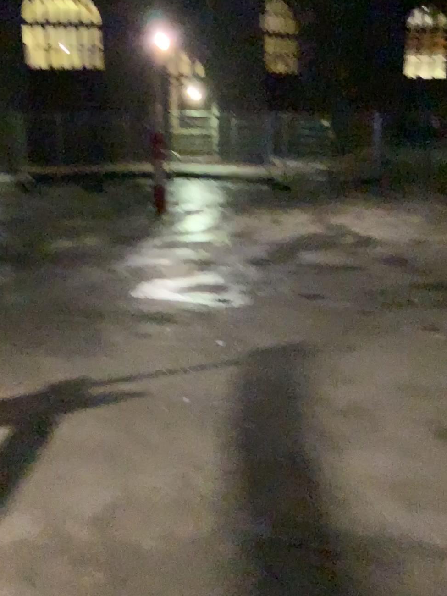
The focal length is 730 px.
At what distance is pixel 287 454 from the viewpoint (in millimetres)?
3569

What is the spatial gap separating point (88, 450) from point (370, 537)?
4.99 feet

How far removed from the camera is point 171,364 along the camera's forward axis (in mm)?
4930

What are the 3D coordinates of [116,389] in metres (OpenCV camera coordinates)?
(-0.66, 0.56, 4.48)

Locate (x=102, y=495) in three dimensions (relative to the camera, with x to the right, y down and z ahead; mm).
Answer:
(-544, 886, 3240)

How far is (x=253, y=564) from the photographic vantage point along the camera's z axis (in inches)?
107

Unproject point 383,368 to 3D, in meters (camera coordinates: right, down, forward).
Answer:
(1.07, 0.47, 4.80)

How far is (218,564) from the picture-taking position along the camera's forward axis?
272cm

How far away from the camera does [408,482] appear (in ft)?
10.7

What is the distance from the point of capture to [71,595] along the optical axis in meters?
2.57

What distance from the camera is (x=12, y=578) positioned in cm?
268

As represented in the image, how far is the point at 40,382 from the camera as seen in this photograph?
463cm

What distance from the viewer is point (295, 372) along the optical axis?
4770 mm
